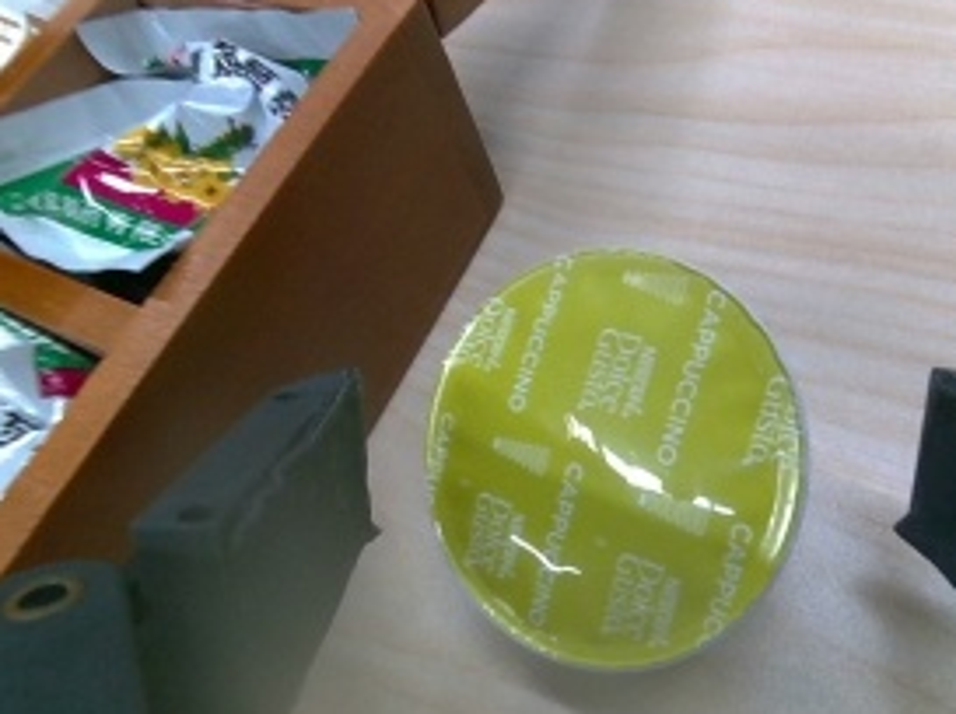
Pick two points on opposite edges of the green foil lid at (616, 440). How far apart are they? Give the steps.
Real size ≈ 5.2 cm
Edges: (616, 253), (616, 666)
Size in the image = 666 - 253 = 413 px
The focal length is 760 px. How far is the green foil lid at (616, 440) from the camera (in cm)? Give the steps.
Distance from the camera = focal length × real size / size in the image = 760 × 5.2 / 413 = 9.6 cm
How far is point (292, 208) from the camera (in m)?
0.109
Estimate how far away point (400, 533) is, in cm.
13.4
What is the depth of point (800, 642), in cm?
11.5
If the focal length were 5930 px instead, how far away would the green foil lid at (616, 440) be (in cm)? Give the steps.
Distance from the camera = focal length × real size / size in the image = 5930 × 5.2 / 413 = 74.7 cm
